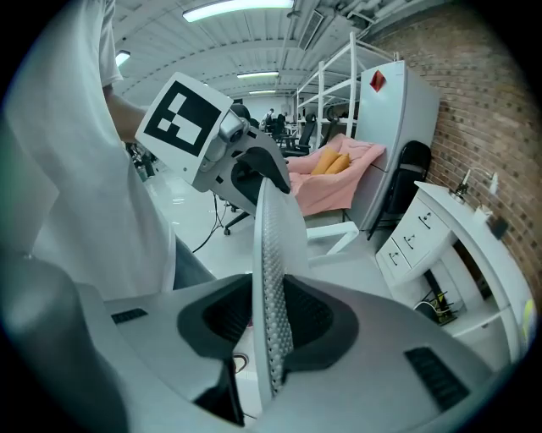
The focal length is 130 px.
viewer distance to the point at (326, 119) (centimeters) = 161.8
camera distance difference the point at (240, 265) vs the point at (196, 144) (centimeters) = 88.9
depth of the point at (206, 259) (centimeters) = 103.7
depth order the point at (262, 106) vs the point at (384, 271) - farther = point at (262, 106)
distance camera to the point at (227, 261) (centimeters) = 101.8
